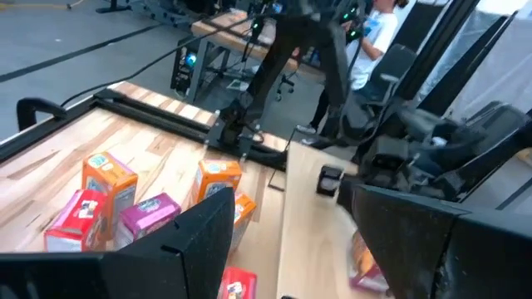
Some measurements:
How far must the jaws travel forward to reach the level of the magenta box at (x=150, y=214)?

Roughly 219 millimeters ahead of the tips.

How far must the jaws travel forward to reach the level of the orange cardboard box at (x=244, y=204)?

Roughly 291 millimeters ahead of the tips.

How far must the jaws travel forward to reach the level of the red cereal box at (x=72, y=236)?

Roughly 161 millimeters ahead of the tips.

Where's the magenta box at (x=150, y=214) relative to the claw, left or right?

Easy: left.

